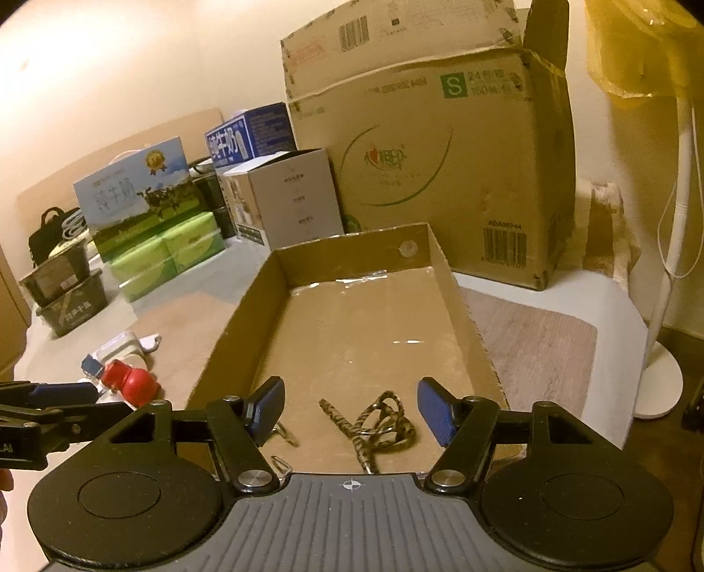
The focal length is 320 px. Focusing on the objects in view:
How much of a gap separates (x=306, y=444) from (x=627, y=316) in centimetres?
38.4

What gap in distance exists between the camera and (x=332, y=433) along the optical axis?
9.87 inches

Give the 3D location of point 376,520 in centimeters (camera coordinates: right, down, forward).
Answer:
(0.4, 3.6, 4.7)

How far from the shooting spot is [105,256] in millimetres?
579

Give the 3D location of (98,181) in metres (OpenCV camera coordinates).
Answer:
(-0.538, -0.264, 0.518)

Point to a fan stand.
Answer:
[660, 309]

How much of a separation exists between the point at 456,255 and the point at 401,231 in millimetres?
78

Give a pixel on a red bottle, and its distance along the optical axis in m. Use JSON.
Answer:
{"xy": [136, 384], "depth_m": 0.296}

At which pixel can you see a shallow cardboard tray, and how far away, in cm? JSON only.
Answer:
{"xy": [234, 325], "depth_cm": 30.7}

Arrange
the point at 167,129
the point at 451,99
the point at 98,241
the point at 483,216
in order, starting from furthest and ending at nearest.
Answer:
1. the point at 167,129
2. the point at 98,241
3. the point at 483,216
4. the point at 451,99

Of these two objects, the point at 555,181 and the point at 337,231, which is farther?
the point at 337,231

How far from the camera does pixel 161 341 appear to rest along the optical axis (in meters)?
0.431

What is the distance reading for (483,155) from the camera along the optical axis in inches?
12.11

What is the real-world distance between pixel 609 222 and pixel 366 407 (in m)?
0.538

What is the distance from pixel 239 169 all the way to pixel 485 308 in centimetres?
39.2

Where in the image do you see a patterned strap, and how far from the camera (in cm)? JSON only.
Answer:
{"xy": [373, 423], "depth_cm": 25.1}

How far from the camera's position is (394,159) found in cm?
39.3

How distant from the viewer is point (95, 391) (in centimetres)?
19.1

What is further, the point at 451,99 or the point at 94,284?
the point at 94,284

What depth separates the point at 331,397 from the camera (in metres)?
0.284

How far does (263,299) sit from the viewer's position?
1.251 ft
